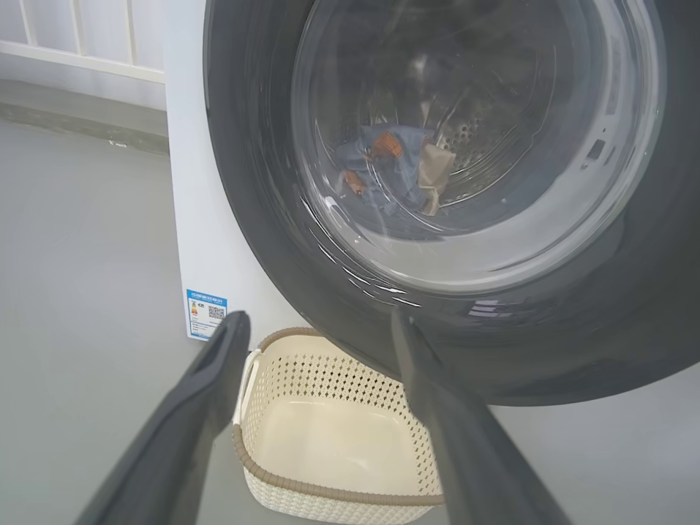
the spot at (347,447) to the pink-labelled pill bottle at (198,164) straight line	No pink-labelled pill bottle in view
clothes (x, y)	(398,167)
